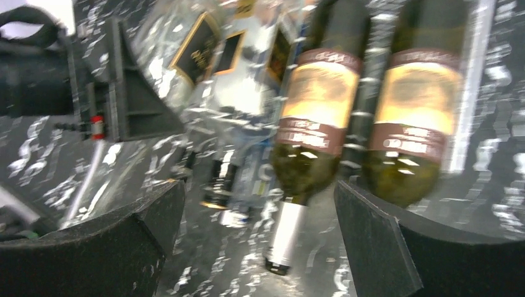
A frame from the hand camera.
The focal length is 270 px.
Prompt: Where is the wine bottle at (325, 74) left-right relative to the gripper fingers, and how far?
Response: Right by 64mm.

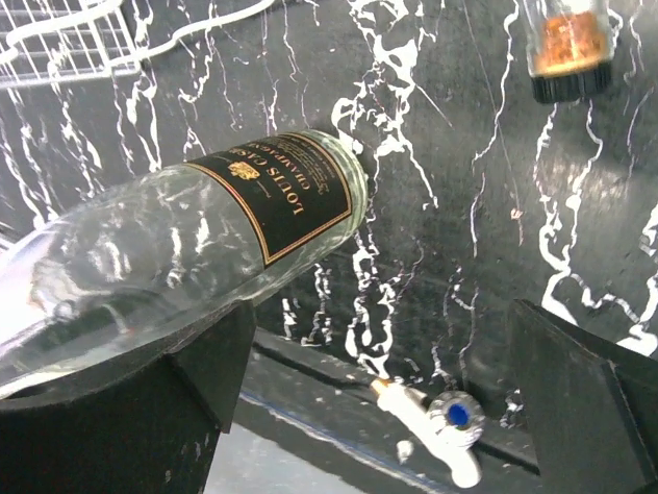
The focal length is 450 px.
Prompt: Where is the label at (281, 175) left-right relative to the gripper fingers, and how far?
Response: Left by 49mm.

